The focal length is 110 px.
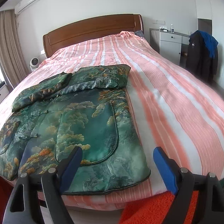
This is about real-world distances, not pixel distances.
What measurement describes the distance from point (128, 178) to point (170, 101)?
0.26m

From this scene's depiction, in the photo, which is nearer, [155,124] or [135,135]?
[135,135]

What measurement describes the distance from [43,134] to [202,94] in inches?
20.98

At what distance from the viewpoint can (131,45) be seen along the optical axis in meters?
1.24

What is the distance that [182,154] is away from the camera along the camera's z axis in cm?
17.1

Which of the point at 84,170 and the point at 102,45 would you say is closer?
the point at 84,170

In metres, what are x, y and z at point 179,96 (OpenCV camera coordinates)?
(0.223, -0.055, 0.309)

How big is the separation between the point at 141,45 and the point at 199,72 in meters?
0.97

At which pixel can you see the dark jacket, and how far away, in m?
(193, 44), 1.001 m

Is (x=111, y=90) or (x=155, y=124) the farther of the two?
(x=111, y=90)

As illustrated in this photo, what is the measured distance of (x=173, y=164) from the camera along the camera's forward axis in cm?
7.3

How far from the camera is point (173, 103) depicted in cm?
29.0

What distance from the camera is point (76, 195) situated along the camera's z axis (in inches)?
5.29

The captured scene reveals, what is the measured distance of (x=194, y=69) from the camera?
3.892 ft

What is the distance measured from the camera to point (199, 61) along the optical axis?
3.497 feet

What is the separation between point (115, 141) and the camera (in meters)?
0.19

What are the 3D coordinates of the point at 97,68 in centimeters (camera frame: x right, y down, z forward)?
(-6.6, -19.5, 45.5)

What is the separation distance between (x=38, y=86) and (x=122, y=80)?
0.43 metres
